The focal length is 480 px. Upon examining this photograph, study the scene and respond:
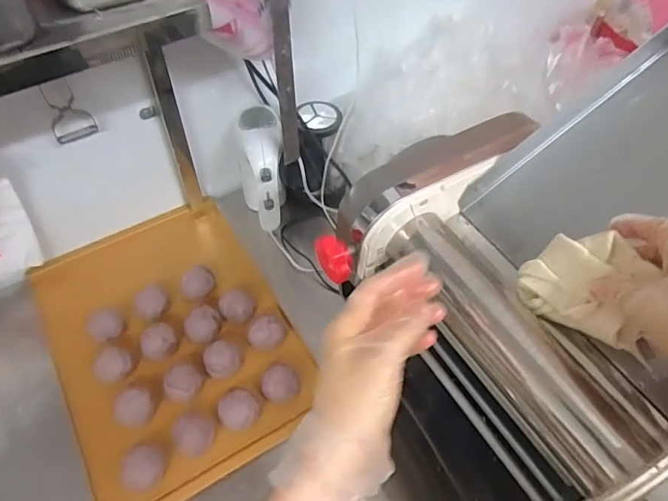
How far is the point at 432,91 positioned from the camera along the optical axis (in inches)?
31.88

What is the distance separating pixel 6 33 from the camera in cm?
33.8

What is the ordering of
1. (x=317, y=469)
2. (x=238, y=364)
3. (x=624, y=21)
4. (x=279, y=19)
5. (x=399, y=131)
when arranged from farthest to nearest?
(x=624, y=21), (x=399, y=131), (x=238, y=364), (x=279, y=19), (x=317, y=469)

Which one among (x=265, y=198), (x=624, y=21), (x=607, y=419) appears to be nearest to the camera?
(x=607, y=419)

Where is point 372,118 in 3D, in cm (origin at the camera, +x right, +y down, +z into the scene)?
(6.6, -23.2, 84.8)

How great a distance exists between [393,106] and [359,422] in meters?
0.66

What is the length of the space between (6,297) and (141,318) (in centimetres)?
25.6

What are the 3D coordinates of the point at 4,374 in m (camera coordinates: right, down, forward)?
(-0.548, 0.206, 0.771)

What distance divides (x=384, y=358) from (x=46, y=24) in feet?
1.21

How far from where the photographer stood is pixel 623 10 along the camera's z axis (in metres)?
1.15

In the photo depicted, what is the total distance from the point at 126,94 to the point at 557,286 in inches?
23.75

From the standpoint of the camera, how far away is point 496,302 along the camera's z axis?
0.40 metres

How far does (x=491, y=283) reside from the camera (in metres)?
0.41

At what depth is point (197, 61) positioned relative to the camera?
0.73 m

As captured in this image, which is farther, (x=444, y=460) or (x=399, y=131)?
(x=399, y=131)

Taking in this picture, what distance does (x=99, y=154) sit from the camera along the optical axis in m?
0.70

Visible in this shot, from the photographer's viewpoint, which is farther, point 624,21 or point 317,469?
point 624,21

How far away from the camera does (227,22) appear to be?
1.746 feet

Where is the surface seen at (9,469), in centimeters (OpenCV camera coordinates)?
(-42.9, 29.0, 61.3)

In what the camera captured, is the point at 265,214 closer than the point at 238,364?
No

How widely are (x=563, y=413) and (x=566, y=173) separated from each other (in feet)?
1.13

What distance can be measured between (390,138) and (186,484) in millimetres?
621

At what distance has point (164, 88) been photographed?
2.155 feet
